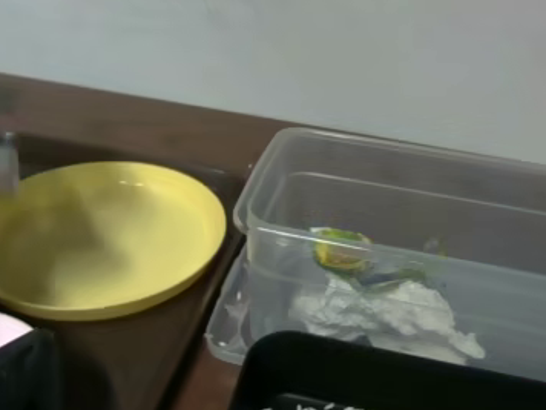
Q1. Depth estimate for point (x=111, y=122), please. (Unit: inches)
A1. 22.8 inches

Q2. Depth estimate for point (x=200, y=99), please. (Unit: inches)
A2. 25.0 inches

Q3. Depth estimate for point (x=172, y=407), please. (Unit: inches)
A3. 10.8 inches

